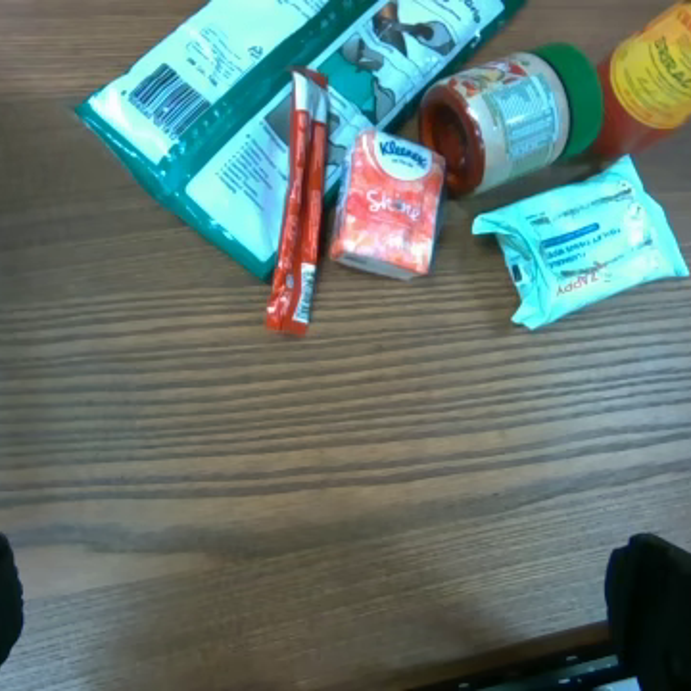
* **distance camera to the green lid:** 34.0 centimeters.
* **TCP to the green packet along tool axis:** 29.5 centimeters.
* **wrist cam up-down from the tool axis to the green packet:** 3.5 centimeters up.
* **fingertip-to-green packet lateral offset:** 7.3 centimeters to the left.
* **the green lid offset left or right of the gripper:** 13.4 centimeters to the right.
